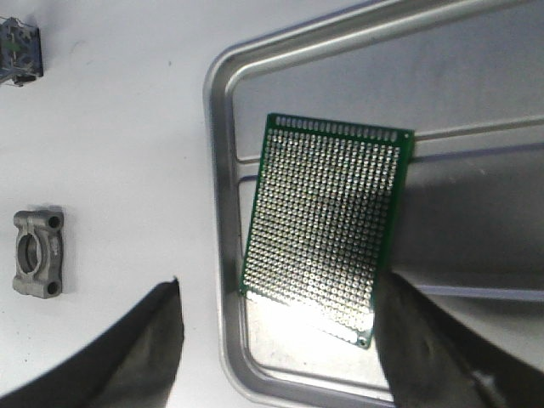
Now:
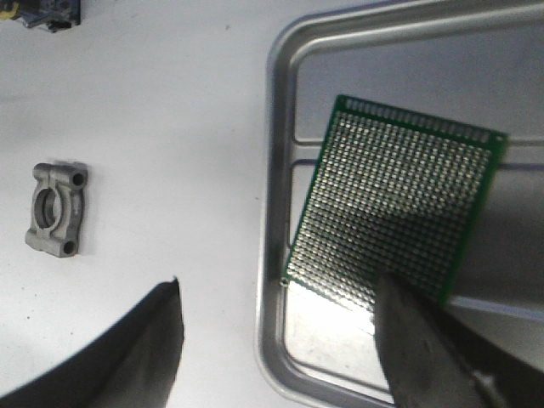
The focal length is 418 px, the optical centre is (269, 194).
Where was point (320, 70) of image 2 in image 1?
[251, 94]
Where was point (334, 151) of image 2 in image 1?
[271, 166]
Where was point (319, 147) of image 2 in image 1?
[258, 163]
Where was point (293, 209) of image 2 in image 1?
[243, 223]
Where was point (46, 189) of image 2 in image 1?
[26, 236]
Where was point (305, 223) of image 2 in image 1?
[254, 235]
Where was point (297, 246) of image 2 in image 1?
[250, 257]
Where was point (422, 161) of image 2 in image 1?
[345, 165]
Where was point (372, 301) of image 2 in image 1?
[320, 299]
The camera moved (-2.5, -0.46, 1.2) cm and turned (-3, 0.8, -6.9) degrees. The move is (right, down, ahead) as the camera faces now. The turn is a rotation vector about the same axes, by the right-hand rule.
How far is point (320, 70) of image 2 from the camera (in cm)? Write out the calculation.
In image 1: (251, 94)
Lens distortion: small
With the camera's turn undone = (251, 94) rotated by (3, -0.8, 6.9) degrees = (259, 69)
Shift in x = 259 - 320 = -61 px
Pixels from centre = 259 - 269 = -10 px
Depth = (focal length * move right - pixels from centre * move ahead) / shift = (418 * (-2.5) - (-10) * 1.2) / (-61) = (-1045 - (-12)) / (-61) = -1033 / (-61) = 16.9 cm
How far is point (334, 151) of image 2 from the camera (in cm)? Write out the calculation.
In image 1: (271, 166)
Lens distortion: small
With the camera's turn undone = (271, 166) rotated by (3, -0.8, 6.9) degrees = (270, 144)
Shift in x = 270 - 334 = -64 px
Pixels from centre = 270 - 269 = 1 px
Depth = (focal length * move right - pixels from centre * move ahead) / shift = (418 * (-2.5) - 1 * 1.2) / (-64) = (-1045 - 1.2) / (-64) = -1046.2 / (-64) = 16.3 cm
